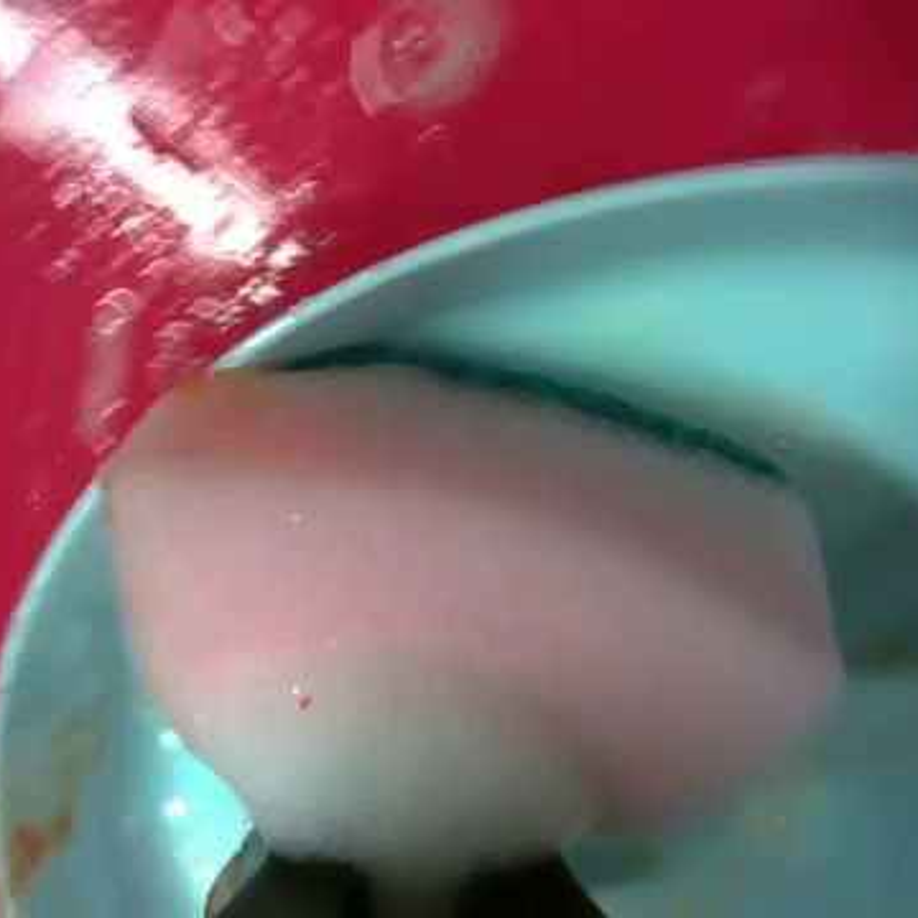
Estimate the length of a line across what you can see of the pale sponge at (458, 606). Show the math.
True size ≈ 6.7 cm
Opposite edges: (147, 678), (811, 525)
Size in pixels = √((811 − 147)² + (678 − 525)²) = 681 px
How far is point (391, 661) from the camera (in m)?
0.071
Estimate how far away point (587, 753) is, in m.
0.074
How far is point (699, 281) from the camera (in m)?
0.078
